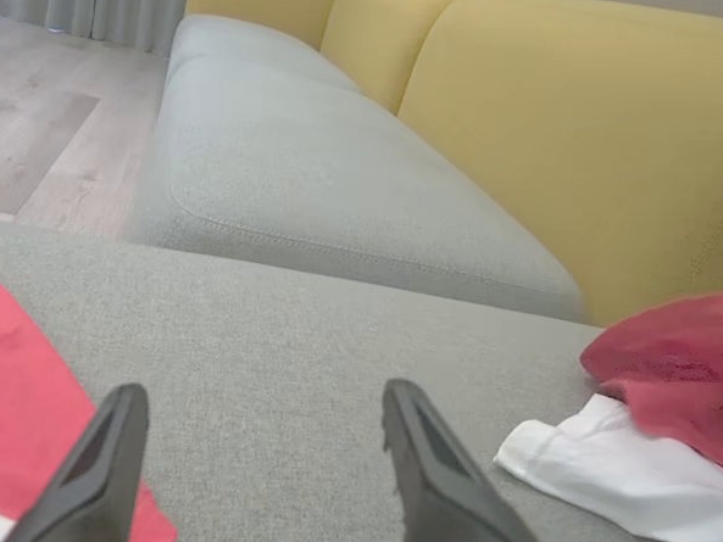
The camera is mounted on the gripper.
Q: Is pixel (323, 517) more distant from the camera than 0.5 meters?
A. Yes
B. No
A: B. No
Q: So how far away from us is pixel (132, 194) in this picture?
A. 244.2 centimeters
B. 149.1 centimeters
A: B. 149.1 centimeters
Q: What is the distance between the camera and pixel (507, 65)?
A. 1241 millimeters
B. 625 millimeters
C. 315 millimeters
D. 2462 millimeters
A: A. 1241 millimeters
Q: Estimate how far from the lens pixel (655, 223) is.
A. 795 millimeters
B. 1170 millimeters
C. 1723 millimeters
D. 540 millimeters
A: A. 795 millimeters
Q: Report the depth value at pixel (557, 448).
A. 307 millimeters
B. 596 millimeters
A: A. 307 millimeters
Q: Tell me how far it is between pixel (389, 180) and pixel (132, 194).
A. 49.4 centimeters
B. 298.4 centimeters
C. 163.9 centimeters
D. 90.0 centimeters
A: D. 90.0 centimeters
